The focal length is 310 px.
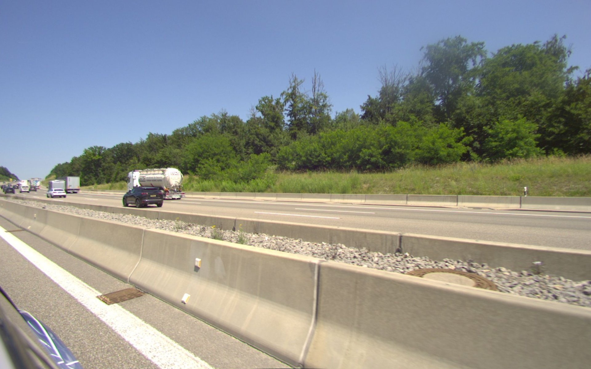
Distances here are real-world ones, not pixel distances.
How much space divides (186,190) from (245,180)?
9745 millimetres

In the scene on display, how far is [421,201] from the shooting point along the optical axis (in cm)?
2268

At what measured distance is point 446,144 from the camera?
1389 inches

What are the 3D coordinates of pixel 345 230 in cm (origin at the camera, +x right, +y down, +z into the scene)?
(183, 153, 1023)

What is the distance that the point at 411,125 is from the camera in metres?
41.7

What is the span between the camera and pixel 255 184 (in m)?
42.0

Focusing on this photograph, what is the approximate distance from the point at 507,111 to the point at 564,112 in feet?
16.8

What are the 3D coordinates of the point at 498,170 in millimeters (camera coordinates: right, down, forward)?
(17921, -1103, 26566)

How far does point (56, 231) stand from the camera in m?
8.34

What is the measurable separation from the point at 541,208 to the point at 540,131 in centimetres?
2572

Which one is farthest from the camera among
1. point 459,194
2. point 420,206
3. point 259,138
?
point 259,138

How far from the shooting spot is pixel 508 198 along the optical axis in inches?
758

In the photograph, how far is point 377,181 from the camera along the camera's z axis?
31039 millimetres

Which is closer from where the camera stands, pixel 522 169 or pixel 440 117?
pixel 522 169

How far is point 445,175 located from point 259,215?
1977 centimetres

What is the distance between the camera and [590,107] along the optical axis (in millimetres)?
30694

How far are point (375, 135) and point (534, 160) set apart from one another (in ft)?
53.8

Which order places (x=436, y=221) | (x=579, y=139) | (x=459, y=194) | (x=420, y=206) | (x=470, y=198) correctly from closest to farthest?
(x=436, y=221)
(x=470, y=198)
(x=420, y=206)
(x=459, y=194)
(x=579, y=139)

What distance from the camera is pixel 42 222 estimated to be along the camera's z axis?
967cm

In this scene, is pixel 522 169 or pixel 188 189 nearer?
pixel 522 169

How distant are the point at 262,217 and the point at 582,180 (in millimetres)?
22492

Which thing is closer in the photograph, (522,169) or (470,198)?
(470,198)

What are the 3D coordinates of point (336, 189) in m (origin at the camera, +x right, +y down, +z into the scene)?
(4.87, 0.67, 32.45)
